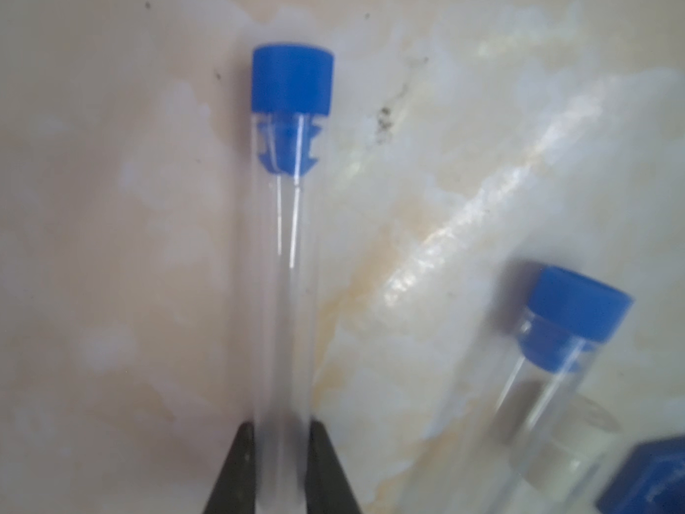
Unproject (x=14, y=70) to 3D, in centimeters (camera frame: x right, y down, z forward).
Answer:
(-6.8, -3.7, 5.7)

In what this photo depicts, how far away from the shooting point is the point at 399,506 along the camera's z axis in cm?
10.7

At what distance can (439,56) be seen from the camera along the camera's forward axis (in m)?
0.070

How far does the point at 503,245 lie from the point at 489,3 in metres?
0.046

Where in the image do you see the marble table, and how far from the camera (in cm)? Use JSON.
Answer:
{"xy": [22, 213], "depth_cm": 6.5}

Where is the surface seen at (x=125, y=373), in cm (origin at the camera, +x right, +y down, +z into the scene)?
(-5.9, 3.0, 8.1)

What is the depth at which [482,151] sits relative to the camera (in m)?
0.077

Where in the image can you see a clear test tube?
(282, 264)

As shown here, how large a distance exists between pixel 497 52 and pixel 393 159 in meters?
0.026

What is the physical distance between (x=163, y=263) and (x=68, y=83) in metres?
0.041

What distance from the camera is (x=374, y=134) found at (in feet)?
0.238

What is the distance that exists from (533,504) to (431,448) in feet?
0.122

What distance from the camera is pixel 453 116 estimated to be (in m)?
0.074

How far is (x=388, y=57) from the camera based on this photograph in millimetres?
68

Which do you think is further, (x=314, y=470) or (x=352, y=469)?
(x=352, y=469)

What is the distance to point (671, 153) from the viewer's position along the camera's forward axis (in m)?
0.083

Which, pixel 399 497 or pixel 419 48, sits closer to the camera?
pixel 419 48

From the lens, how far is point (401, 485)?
104 millimetres
